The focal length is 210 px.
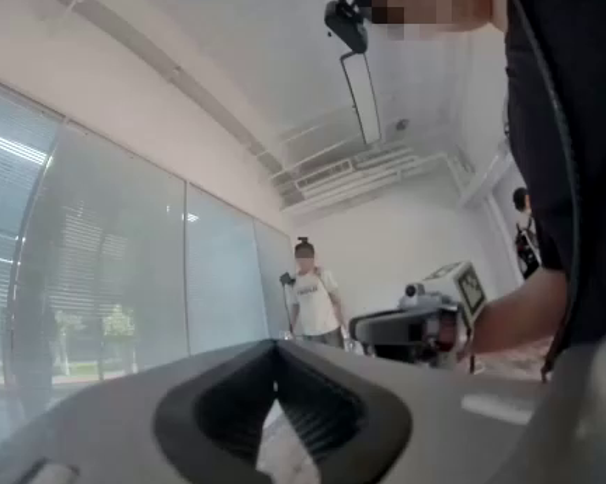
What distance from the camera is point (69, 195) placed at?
0.69 metres

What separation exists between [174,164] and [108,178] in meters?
0.66

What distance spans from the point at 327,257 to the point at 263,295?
59.04 inches

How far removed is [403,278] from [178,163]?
10.383 ft

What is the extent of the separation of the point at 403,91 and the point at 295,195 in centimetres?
234.7

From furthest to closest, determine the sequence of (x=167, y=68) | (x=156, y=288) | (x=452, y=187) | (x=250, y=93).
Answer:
1. (x=452, y=187)
2. (x=250, y=93)
3. (x=167, y=68)
4. (x=156, y=288)

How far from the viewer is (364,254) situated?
3.30 meters

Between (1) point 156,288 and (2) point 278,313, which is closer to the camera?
(1) point 156,288

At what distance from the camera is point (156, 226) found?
47.98 inches

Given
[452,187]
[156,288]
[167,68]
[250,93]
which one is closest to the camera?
[156,288]

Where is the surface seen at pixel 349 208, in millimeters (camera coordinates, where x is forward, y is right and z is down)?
(3587, 800, -564)

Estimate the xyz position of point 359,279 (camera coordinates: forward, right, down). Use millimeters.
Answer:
(3203, 862, 569)

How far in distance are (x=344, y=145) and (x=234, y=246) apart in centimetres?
240.1

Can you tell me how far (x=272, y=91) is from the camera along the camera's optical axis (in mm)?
2133

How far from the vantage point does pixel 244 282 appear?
2.00 metres

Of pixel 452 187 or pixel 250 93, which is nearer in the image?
pixel 250 93

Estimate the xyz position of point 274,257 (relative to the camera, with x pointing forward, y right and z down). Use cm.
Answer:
(275.4, -37.1, 20.4)

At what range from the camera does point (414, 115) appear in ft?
8.66

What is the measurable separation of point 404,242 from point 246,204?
237.2 centimetres

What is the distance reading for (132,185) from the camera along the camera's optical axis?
1095 millimetres

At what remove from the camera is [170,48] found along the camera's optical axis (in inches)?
48.92

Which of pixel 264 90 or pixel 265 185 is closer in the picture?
pixel 264 90

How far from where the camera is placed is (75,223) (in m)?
0.71
